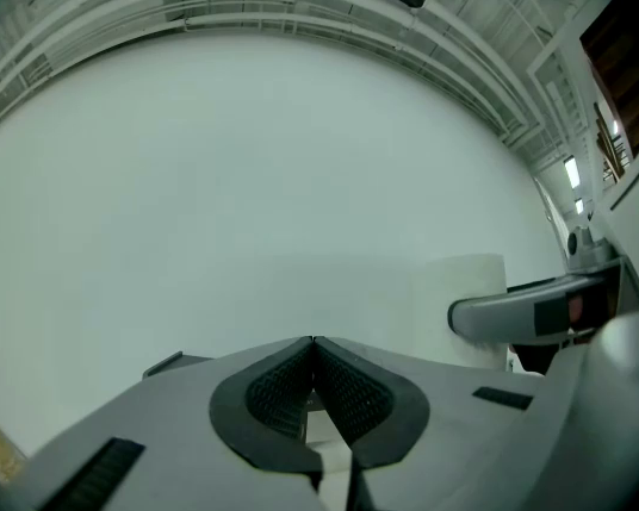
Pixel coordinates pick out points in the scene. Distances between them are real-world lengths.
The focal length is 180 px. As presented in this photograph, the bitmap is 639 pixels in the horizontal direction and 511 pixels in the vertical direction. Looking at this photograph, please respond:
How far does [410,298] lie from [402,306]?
0.023m

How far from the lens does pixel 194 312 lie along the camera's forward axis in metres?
0.199

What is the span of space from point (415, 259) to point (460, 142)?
0.589 metres

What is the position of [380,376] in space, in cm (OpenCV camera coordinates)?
(2.7, 5.3, 6.8)

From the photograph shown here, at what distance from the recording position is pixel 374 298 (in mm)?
267

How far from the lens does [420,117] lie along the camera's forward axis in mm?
474

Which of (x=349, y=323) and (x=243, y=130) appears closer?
(x=349, y=323)

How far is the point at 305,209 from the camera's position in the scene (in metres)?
0.280

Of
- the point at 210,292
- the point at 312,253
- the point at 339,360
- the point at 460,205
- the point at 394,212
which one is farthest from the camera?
the point at 460,205

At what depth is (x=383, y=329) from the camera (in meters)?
0.255

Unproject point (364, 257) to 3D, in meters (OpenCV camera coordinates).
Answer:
(0.071, 0.004, 0.282)

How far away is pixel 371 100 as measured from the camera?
44.0cm

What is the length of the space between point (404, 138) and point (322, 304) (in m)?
0.480

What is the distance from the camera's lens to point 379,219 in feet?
1.024

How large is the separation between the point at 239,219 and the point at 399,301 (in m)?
0.282

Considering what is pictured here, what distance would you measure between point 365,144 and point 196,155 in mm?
353

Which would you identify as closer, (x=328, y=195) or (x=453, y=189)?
(x=328, y=195)

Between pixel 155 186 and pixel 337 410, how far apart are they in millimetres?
379

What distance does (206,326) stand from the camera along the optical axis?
19.9 cm

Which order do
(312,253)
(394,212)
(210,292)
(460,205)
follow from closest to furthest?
(210,292) < (312,253) < (394,212) < (460,205)

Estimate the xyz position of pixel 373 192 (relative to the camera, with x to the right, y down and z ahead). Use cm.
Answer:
(10.5, -12.1, 32.8)

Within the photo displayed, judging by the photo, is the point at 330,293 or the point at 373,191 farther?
the point at 373,191

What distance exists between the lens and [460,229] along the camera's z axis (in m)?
0.377
